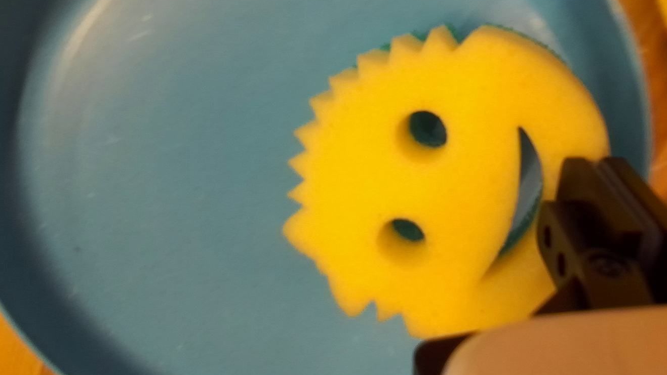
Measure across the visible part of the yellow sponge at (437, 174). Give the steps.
Physical size ≈ 9.7 cm
Opposite edges: (380, 317), (497, 27)
Size in the image = sqrt((497 - 380)^2 + (317 - 27)^2) = 313 px
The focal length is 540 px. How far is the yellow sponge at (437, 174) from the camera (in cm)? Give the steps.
Depth = focal length * physical size / size in the image = 540 * 9.7 / 313 = 16.7 cm
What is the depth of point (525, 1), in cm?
18.9
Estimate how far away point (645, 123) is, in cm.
18.9
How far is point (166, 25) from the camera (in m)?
0.19
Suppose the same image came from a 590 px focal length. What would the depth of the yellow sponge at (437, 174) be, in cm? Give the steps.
Depth = focal length * physical size / size in the image = 590 * 9.7 / 313 = 18.3 cm
